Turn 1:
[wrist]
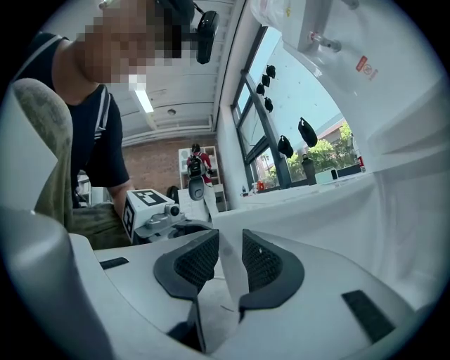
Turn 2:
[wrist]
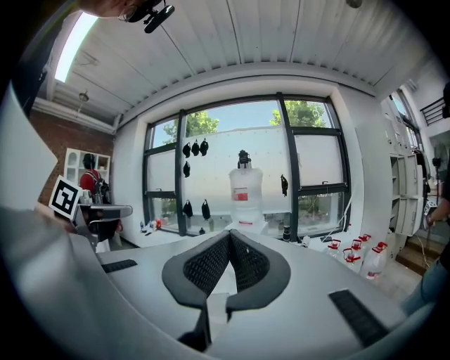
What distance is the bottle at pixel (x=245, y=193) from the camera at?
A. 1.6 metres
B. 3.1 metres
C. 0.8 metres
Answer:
C
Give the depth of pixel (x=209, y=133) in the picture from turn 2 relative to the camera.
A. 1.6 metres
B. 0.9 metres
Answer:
A
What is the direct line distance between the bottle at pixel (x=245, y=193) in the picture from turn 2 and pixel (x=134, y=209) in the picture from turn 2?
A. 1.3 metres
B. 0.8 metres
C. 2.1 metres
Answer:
C
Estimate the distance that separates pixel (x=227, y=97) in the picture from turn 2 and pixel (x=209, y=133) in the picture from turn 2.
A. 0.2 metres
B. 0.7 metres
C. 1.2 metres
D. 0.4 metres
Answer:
B
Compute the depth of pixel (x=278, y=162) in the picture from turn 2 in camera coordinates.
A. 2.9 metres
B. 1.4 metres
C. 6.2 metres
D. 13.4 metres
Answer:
B
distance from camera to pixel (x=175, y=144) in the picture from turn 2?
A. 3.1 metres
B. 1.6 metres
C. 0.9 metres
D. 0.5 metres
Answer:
B
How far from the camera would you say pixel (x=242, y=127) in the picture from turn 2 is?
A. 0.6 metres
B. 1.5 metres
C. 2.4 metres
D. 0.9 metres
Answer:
B
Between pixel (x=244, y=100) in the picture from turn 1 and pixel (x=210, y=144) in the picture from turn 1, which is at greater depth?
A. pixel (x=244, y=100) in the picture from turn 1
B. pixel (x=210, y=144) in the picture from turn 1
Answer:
B
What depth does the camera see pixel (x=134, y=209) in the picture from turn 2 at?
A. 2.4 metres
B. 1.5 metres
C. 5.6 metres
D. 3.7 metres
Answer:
B
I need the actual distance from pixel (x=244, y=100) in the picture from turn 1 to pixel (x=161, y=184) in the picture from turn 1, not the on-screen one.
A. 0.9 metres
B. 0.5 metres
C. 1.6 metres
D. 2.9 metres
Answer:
D
